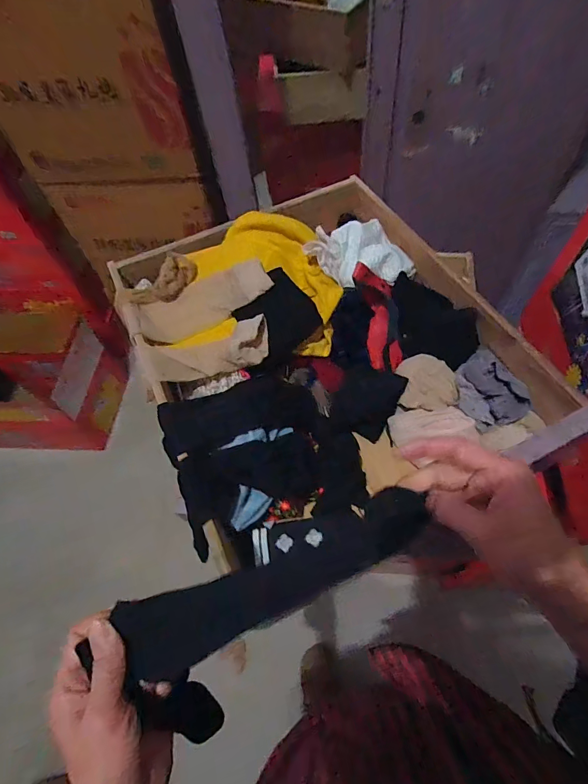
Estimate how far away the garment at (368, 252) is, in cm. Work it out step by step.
Edge pixels: (306, 255), (401, 248)
Real span ≈ 12.4 cm
Apparent span = √((401 - 306)² + (255 - 248)²) = 95 px
Focal length ≈ 390 px
Depth = focal length · real span / apparent span = 390 · 12.4 / 95 = 50.9 cm
